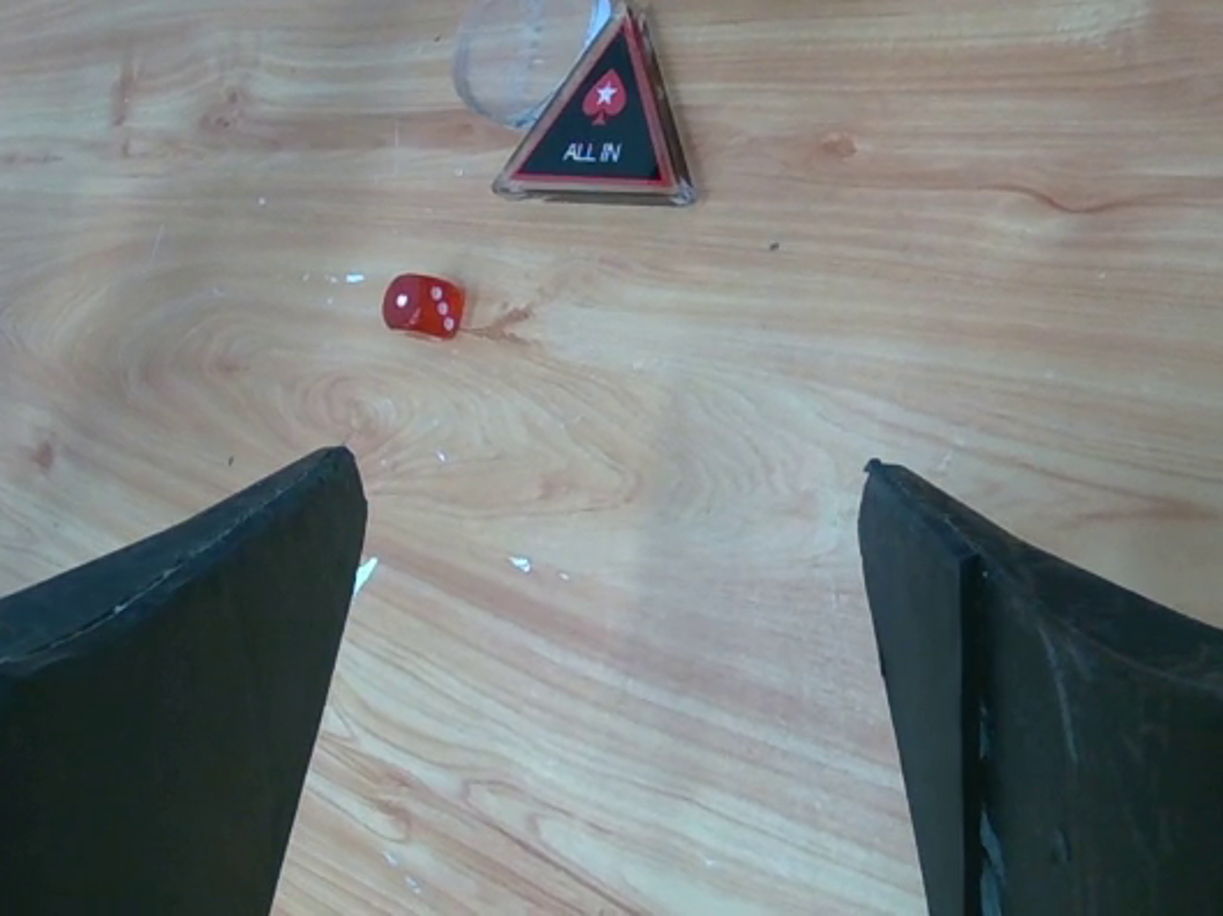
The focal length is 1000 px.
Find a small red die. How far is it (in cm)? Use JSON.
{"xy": [421, 297], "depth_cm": 29.9}
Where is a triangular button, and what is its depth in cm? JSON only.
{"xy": [597, 151], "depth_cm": 28.4}
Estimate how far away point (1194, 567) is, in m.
0.189
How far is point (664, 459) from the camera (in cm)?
25.9
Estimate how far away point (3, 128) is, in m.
0.527
